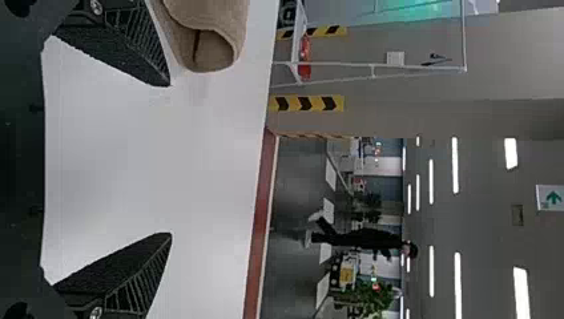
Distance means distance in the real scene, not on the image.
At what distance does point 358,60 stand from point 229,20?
2132mm

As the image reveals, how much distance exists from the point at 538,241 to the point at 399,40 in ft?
8.490

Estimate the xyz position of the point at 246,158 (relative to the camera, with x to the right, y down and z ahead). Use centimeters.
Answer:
(-7.3, 0.1, 53.2)

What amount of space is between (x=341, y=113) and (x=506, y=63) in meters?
1.158

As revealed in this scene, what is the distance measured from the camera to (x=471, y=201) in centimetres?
497.7

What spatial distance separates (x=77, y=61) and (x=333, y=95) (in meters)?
2.125

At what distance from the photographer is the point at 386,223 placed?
13146mm

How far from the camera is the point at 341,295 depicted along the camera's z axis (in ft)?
26.942

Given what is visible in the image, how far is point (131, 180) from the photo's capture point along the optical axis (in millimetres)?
279

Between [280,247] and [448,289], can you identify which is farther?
[448,289]

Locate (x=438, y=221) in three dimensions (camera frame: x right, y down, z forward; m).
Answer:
(3.832, 1.592, 7.244)

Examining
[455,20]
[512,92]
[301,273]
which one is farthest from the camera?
[301,273]

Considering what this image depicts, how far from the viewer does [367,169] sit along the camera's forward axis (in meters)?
13.456

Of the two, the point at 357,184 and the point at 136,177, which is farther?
the point at 357,184

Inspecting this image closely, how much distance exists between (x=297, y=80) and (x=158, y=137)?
6.471 ft

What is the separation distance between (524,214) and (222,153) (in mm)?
3987

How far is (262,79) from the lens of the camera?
0.587m

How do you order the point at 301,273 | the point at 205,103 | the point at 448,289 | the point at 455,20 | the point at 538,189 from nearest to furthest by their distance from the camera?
the point at 205,103 < the point at 455,20 < the point at 538,189 < the point at 301,273 < the point at 448,289

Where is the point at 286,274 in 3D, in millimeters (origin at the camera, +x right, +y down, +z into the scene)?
(4, 1558, 3859)

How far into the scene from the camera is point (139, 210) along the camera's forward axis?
29.0 centimetres

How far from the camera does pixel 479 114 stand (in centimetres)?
213.5

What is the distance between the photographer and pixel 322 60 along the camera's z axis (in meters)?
2.340

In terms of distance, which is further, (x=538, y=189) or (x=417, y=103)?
(x=538, y=189)
